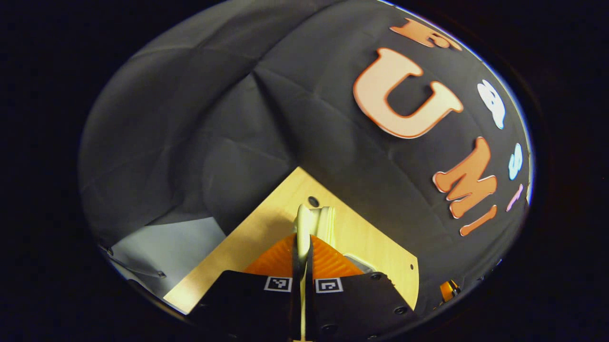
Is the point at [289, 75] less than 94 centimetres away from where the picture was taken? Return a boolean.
True

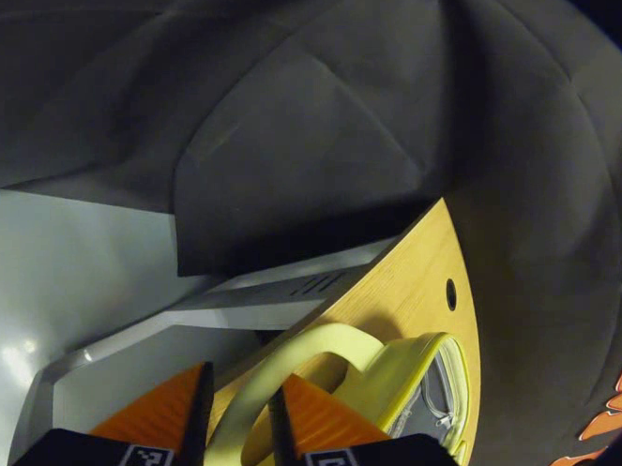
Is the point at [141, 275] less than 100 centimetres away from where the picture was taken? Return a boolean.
True

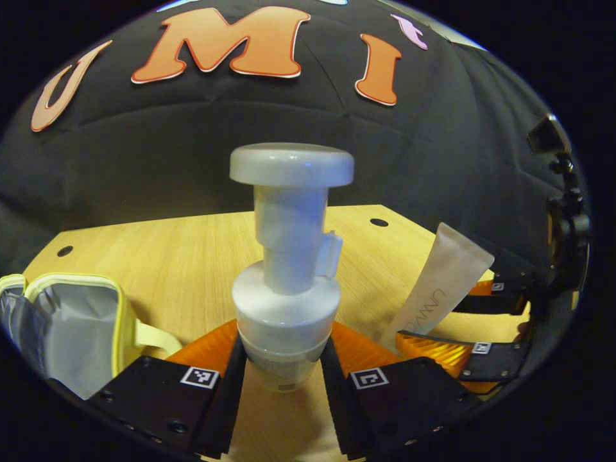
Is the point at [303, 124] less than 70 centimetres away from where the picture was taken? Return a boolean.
True

